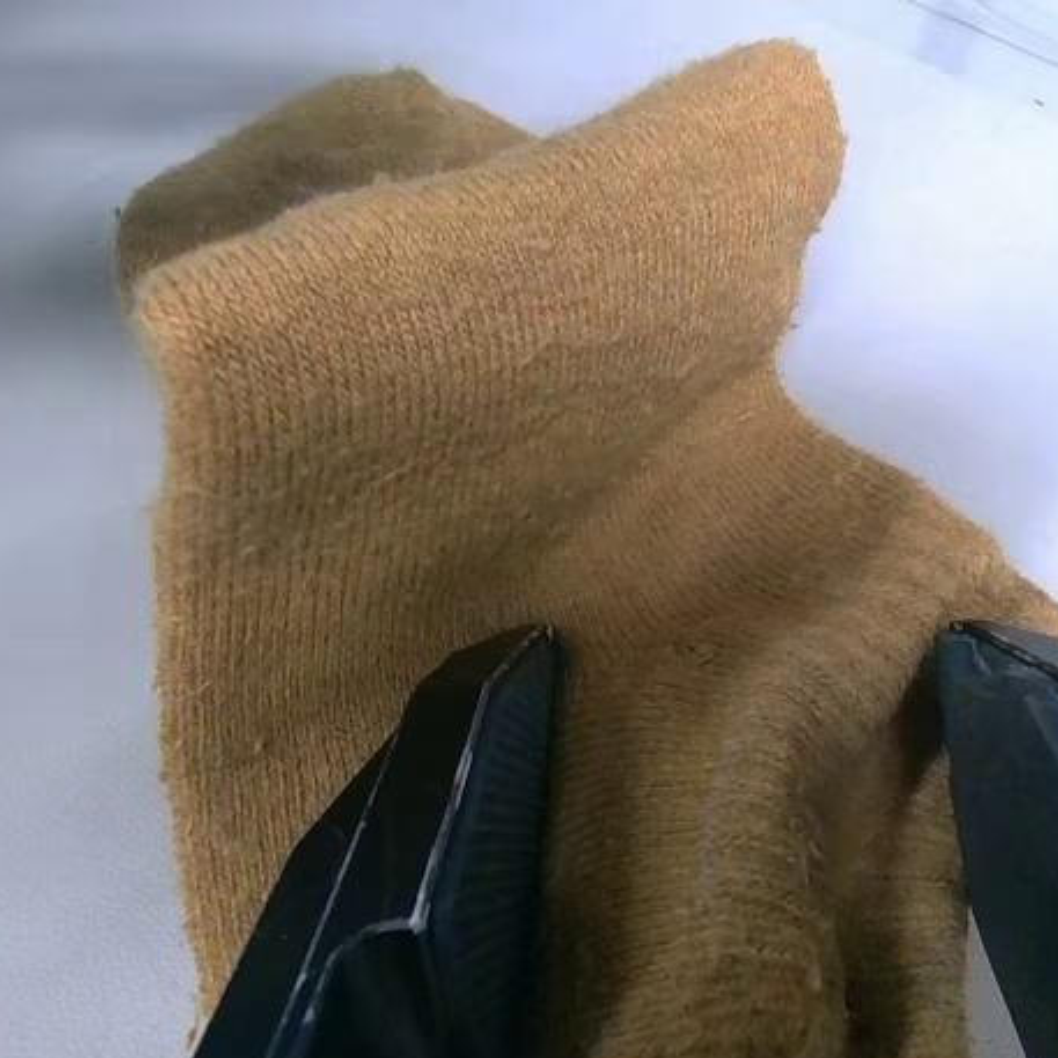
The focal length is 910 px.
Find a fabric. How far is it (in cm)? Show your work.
Pixel: (478, 403)
Endpoints: (158, 636), (1005, 560)
Size in the image = √((1005 − 158)² + (636 − 560)²) = 850 px
Physical size ≈ 8.7 cm
Depth = focal length × physical size / size in the image = 910 × 8.7 / 850 = 9.3 cm
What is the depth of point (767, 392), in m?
0.119
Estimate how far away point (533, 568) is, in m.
0.103
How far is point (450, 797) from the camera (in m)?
0.067
